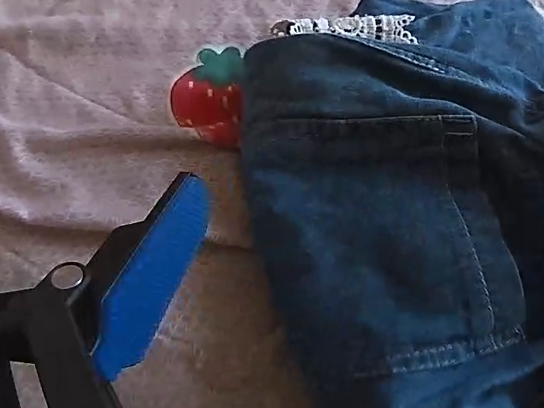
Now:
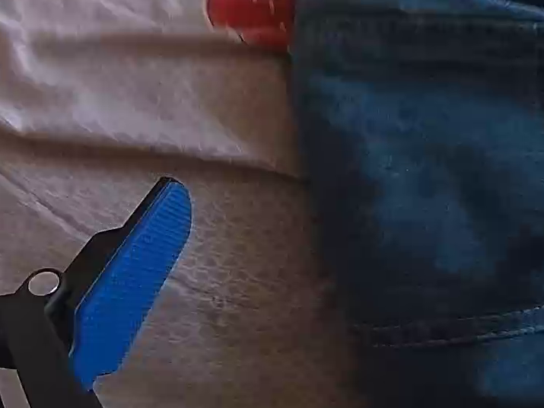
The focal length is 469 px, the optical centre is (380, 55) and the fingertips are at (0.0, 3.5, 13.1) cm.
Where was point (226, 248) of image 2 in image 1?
[199, 307]
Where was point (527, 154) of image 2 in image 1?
[435, 227]
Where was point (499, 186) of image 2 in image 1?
[411, 255]
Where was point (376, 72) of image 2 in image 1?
[308, 167]
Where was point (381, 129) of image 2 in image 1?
[314, 213]
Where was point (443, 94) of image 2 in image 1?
[364, 181]
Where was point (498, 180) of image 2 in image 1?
[410, 250]
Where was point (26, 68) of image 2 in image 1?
[24, 164]
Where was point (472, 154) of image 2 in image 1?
[389, 230]
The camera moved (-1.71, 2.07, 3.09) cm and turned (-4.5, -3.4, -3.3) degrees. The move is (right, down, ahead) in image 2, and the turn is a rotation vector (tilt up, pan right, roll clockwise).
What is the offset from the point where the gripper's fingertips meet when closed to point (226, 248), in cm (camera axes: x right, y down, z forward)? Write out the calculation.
In image 1: (199, 307)
Lens distortion: too large to triangulate
Depth ~ 12.3 cm
Right of the camera ~ -4.5 cm
Down from the camera ~ 5.6 cm
From the fingertips = (right, down, depth) - fingertips = (-4.5, 5.6, 12.3) - (0.0, 3.5, 13.1) = (-4.5, 2.1, -0.8) cm
If I closed now, would that point be between the fingertips? no
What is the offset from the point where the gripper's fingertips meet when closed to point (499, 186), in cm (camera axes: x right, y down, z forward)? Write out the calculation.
In image 1: (411, 255)
Lens distortion: too large to triangulate
Depth ~ 11.9 cm
Right of the camera ~ 3.2 cm
Down from the camera ~ 3.5 cm
From the fingertips = (right, down, depth) - fingertips = (3.2, 3.5, 11.9) - (0.0, 3.5, 13.1) = (3.2, 0.0, -1.2) cm
If I closed now, would that point be between the fingertips? maybe
